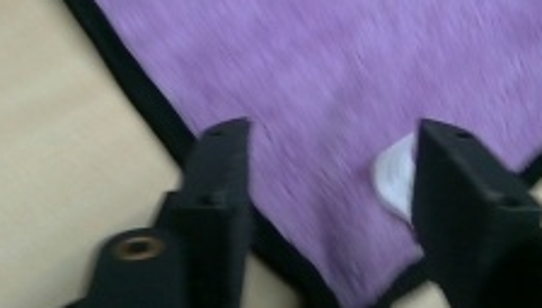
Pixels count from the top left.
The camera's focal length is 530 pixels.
depth order the spot at (383, 236) vs the spot at (231, 304) - farther	The spot at (383, 236)
the spot at (526, 149) distance from viewpoint	0.170 m
viewer distance to the spot at (8, 98)	0.156 m
